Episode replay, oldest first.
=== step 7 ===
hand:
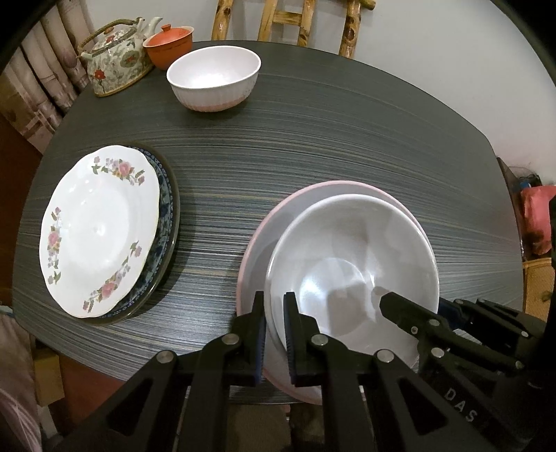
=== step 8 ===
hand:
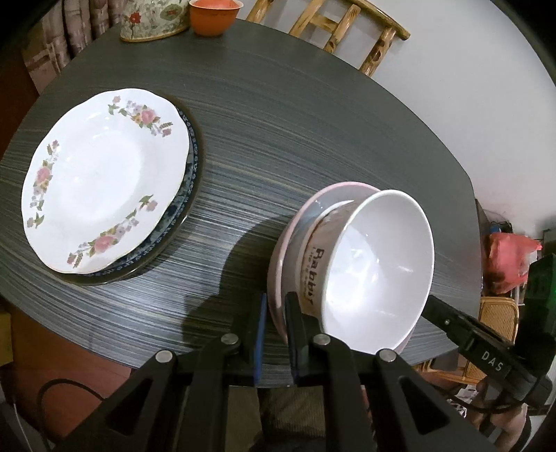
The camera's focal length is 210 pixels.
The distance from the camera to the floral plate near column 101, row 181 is 13.3 centimeters.
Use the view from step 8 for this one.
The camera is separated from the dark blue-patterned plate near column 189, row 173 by 15.4 centimeters.
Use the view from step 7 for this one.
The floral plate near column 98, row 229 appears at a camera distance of 16.1 centimeters.
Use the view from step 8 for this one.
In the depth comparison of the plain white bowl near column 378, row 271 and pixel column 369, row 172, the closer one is the plain white bowl near column 378, row 271.
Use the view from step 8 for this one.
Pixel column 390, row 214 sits 12.9 centimeters from the camera.
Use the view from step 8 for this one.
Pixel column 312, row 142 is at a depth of 24.0 centimeters.
